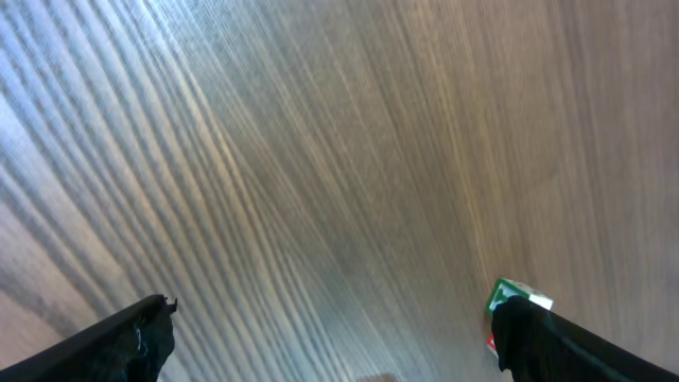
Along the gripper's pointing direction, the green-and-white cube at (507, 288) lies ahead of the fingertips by 0.139 meters.
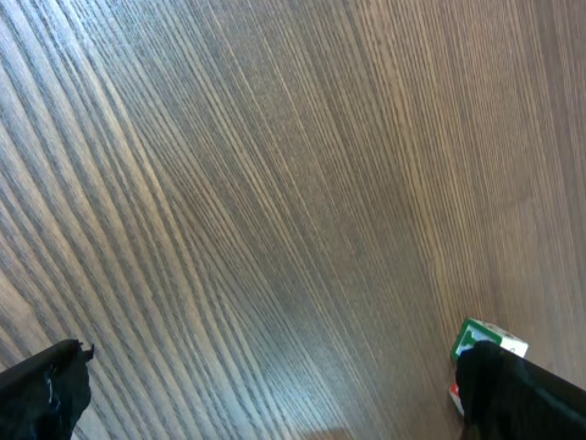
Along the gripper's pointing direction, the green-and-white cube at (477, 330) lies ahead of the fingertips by 0.137 meters.
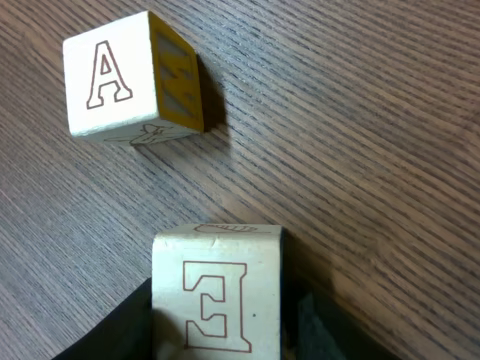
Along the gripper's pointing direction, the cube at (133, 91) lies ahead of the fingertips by 0.017 meters.
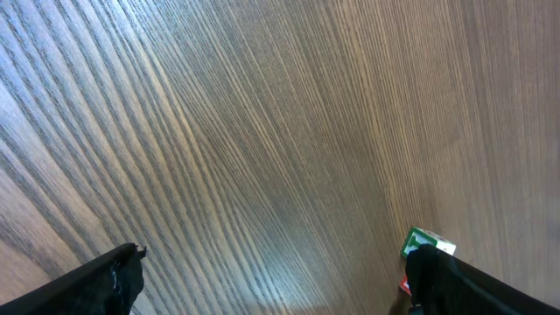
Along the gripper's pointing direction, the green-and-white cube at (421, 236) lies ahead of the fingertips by 0.136 meters.
